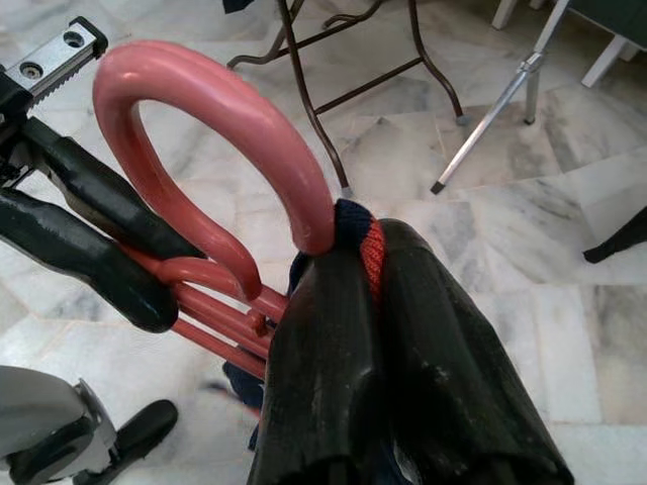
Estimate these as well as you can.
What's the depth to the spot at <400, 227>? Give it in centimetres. 8.2 cm
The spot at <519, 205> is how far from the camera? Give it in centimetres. 106.4 cm
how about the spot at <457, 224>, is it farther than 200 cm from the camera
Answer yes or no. No
